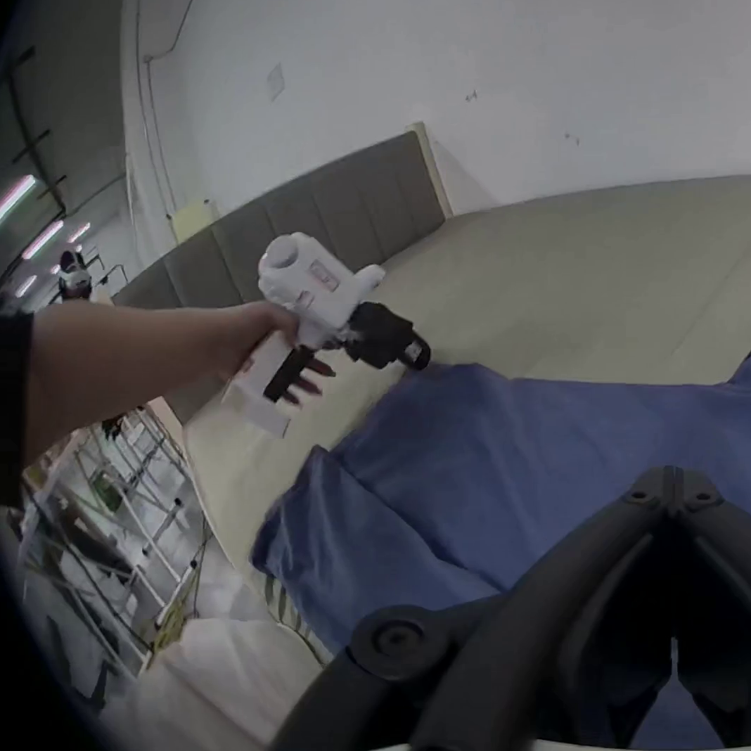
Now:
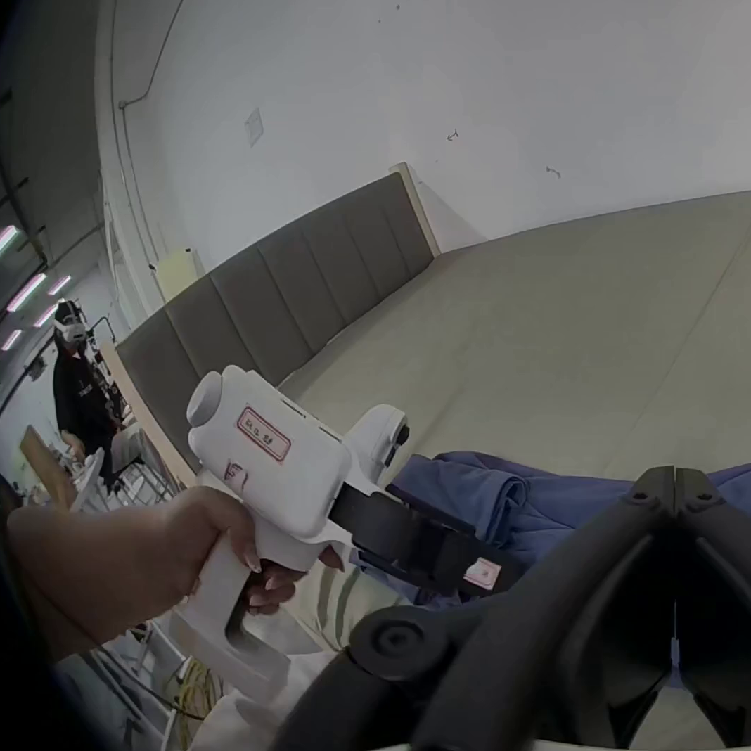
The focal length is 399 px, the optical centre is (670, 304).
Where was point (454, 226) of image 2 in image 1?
[468, 189]
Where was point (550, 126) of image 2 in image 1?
[573, 91]
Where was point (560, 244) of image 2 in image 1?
[572, 214]
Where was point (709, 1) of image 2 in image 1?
out of view
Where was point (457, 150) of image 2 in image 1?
[475, 111]
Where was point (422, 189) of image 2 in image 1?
[438, 149]
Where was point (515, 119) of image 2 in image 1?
[537, 82]
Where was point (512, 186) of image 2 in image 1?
[529, 152]
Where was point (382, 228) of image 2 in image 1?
[393, 187]
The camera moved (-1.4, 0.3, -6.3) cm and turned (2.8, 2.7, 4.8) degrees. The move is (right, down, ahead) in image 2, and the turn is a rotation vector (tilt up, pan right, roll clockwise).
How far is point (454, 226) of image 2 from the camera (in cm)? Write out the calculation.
Match in image 1: (468, 189)
Lens distortion: too large to triangulate
Depth by eye ~ 133.3 cm
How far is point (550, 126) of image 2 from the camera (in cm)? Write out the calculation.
Match in image 1: (573, 91)
Lens distortion: too large to triangulate
Depth by eye ~ 110.2 cm
